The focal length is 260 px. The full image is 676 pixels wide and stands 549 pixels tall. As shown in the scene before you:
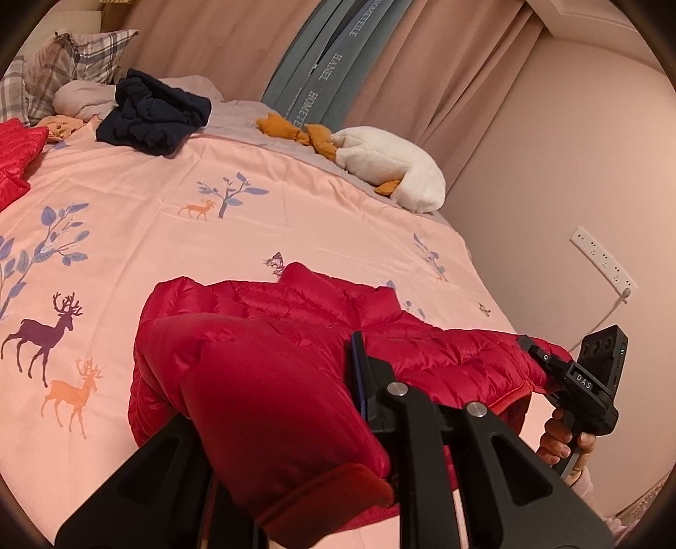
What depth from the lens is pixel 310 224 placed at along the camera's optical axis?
55.2cm

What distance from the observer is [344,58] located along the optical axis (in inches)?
38.75

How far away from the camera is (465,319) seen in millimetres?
543

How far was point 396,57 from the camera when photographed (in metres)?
1.00

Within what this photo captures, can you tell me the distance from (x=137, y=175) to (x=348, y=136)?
69.1 centimetres

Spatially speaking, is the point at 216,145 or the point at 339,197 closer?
the point at 216,145

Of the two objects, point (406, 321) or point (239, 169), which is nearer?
point (406, 321)

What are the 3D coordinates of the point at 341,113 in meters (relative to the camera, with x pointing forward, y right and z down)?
(1.200, 0.036, -0.851)

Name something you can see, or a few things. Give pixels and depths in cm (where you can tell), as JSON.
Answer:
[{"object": "red jacket", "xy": [330, 320]}, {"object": "plaid pillows", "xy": [55, 63]}, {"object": "dark blue garment", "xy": [152, 118], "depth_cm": 39.3}, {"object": "white plush goose", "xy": [389, 168], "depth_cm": 82.8}, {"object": "printed deer", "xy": [46, 333]}, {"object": "curtains", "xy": [422, 63], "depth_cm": 102.2}]

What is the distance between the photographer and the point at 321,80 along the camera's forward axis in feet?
3.48

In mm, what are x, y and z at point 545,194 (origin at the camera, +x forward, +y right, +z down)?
(889, 1013, -372)

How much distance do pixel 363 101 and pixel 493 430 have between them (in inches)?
57.88

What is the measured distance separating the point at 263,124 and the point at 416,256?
702mm

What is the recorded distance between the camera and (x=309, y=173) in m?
0.66

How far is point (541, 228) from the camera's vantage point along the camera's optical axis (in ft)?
2.97

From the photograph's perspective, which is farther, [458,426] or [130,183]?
[130,183]

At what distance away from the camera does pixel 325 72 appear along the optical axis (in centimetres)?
103.3
